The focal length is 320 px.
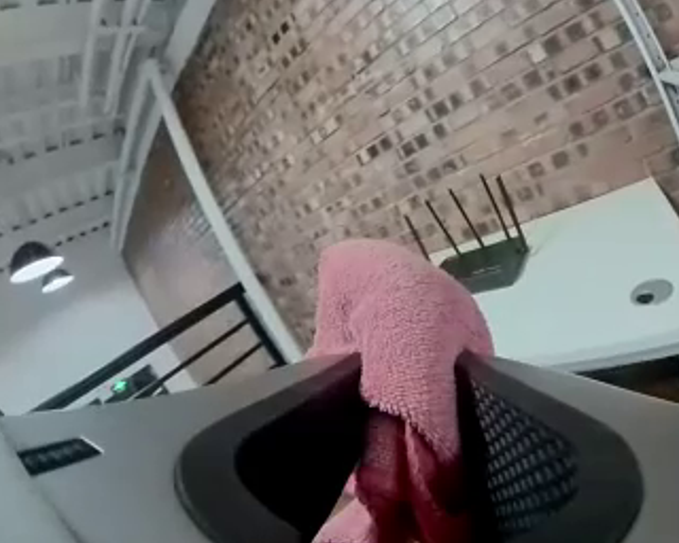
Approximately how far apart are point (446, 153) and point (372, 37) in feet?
1.67

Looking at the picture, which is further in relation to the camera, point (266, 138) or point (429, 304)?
point (266, 138)

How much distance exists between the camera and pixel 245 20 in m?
1.30

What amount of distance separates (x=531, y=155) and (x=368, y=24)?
2.447 feet

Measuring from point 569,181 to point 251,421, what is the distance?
3.336 feet

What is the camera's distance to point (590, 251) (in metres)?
0.56

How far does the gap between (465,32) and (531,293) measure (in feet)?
2.57

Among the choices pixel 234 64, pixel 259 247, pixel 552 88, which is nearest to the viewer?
pixel 552 88

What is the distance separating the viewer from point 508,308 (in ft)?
1.95

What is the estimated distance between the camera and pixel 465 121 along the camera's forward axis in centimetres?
88.6

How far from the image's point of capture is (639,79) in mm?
497

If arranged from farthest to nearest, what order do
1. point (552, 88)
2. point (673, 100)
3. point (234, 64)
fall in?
point (234, 64) > point (552, 88) > point (673, 100)

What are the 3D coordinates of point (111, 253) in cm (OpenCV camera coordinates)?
(-377.9, -14.6, 501.8)

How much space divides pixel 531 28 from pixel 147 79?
8.146 ft

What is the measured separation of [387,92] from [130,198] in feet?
13.63

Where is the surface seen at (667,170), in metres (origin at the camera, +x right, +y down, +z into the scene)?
(0.878, -0.229, 0.559)

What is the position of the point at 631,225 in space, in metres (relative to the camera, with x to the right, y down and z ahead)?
(0.622, -0.069, 0.513)

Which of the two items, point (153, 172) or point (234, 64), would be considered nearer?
point (234, 64)

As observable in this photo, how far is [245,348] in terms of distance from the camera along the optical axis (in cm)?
247.8

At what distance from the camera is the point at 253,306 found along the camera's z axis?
225.0 cm

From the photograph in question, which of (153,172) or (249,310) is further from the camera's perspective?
(153,172)

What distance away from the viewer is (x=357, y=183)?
1321mm

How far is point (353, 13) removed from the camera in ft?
3.08
